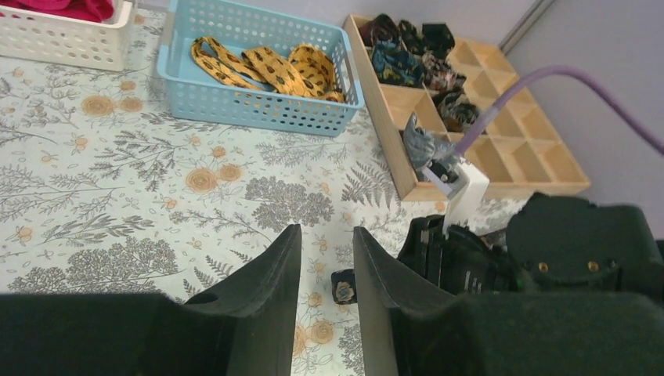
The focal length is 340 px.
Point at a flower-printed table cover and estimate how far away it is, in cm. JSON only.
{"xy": [150, 197], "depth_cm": 42.4}
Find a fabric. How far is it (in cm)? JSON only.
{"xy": [301, 76], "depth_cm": 59.1}
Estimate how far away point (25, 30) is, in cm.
43.1
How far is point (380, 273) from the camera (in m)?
0.091
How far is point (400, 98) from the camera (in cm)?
65.6
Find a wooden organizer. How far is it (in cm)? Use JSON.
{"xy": [521, 156], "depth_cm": 71.2}
